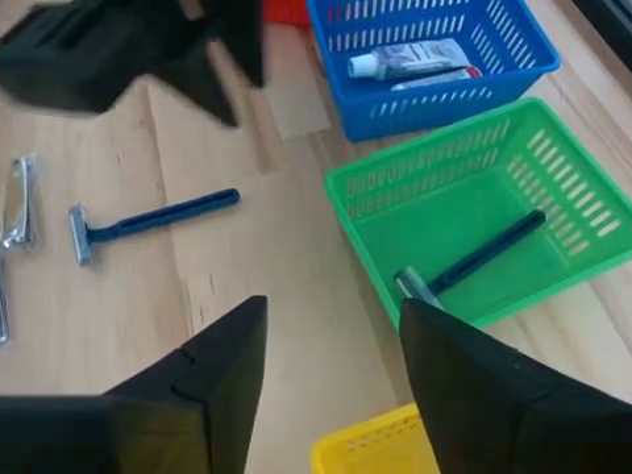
### Estimate how far the spot at (508, 108) lies from the tube at pixel (407, 58) in the physical scene. Report lengths in centimetres. Digits only.
10.7

### Check which of the blue bin at pixel (437, 66) and the spot at (508, 108) is farther from the camera.
blue bin at pixel (437, 66)

### please estimate depth for the tube at pixel (407, 58)
Report lengths in centimetres. Digits only.
34.0

### What's the depth to the spot at (69, 225)? Report lengths in centimetres. Digits only.
29.5

